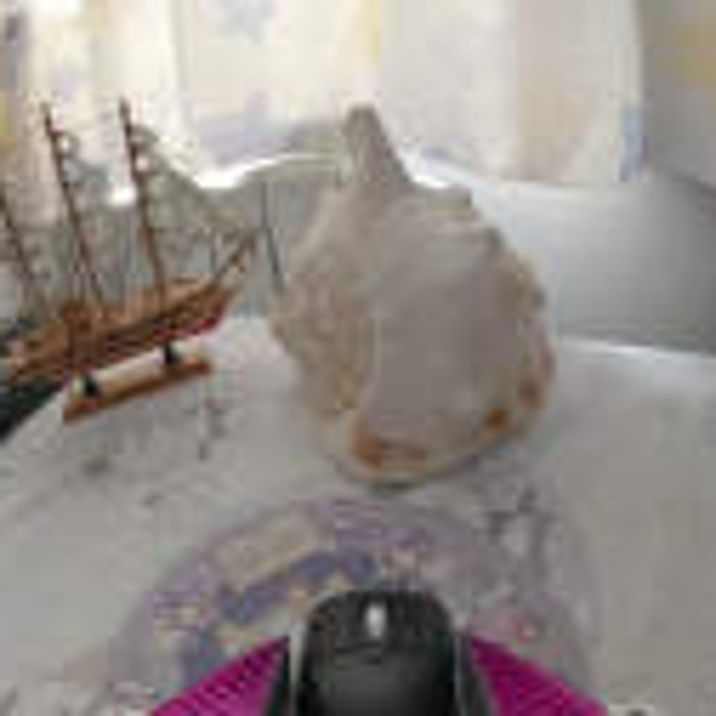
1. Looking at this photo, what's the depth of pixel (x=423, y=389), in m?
Maybe 0.261 m.
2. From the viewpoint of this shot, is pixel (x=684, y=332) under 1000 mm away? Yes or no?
Yes.
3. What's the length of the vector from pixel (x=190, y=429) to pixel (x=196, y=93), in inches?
The distance is about 15.7 in.
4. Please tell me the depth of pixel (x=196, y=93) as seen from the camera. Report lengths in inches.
Depth: 19.3 in.
